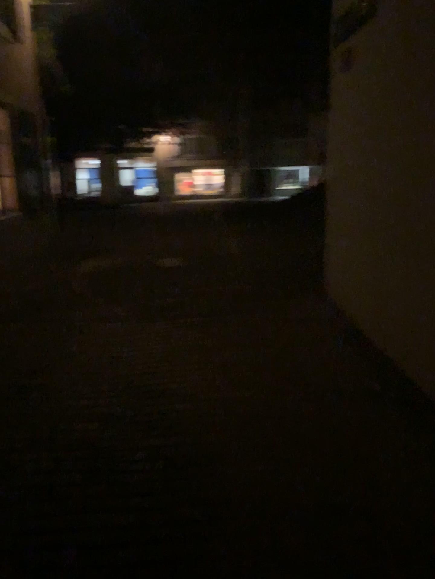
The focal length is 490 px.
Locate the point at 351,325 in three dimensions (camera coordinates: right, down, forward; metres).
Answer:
(1.14, 0.36, 4.14)

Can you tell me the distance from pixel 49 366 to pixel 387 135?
2.85 m

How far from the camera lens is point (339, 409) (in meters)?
2.89

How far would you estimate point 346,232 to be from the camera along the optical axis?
3.86 m

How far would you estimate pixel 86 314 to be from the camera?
4.81 m

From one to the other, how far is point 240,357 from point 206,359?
0.26 metres

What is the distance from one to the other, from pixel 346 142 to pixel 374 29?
873 millimetres

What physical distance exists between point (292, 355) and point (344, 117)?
1.90 metres

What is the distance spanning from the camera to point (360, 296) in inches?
139

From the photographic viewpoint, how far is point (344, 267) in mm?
3949

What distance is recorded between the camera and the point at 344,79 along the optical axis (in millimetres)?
3732

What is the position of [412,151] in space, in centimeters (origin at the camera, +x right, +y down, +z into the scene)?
(106, -72, 264)

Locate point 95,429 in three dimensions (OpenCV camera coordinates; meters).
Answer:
(-0.70, 0.85, 2.82)

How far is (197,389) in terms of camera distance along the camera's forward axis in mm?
3270

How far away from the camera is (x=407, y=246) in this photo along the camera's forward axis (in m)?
2.73

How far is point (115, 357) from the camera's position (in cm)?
383
